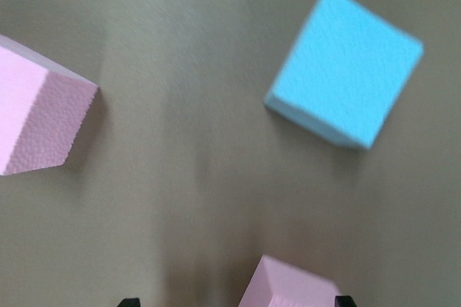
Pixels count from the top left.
Query: Do you disagree or agree: the gripper isn't to the right of the pink block near (39, 101) in the wrist camera image.
Result: Disagree
Query: A guess about which side of the light blue block near (348, 65) the pink block near (39, 101) is on turned out correct. Which side was guessed, left or right?
Result: Left
